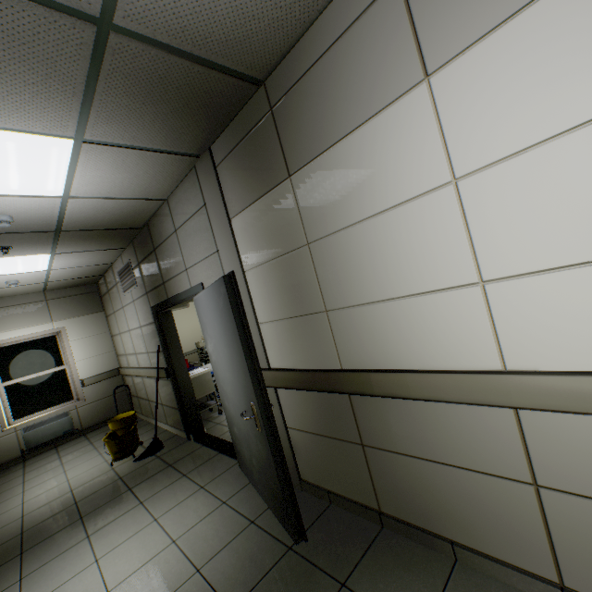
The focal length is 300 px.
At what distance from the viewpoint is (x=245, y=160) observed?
2.43 metres

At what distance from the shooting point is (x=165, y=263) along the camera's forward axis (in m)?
4.02

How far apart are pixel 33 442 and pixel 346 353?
23.8 feet

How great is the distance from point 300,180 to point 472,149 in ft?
3.51

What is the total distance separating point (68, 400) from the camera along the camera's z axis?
6.61 meters

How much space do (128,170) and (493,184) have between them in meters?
2.89

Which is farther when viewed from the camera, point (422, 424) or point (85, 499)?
point (85, 499)

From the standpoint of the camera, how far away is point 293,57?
1900mm

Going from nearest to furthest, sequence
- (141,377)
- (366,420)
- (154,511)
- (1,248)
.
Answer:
(366,420)
(154,511)
(1,248)
(141,377)

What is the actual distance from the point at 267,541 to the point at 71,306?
6914 millimetres

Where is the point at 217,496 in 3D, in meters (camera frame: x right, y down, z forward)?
(-0.80, 2.05, 3.03)

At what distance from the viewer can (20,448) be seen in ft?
19.3

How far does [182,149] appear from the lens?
2.63m

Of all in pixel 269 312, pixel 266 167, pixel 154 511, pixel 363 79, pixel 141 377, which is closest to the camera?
pixel 363 79

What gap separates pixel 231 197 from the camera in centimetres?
266

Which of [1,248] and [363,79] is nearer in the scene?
[363,79]

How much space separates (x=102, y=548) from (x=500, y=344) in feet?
12.1

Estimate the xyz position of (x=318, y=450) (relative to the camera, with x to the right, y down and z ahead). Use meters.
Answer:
(0.19, 1.30, 2.51)

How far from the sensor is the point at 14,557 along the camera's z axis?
2938mm

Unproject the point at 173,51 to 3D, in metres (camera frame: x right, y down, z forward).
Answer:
(-0.70, -1.39, 1.68)

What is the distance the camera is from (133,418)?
4.88 m

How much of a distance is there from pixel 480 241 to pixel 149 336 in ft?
17.0

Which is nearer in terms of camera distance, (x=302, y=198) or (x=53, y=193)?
(x=302, y=198)
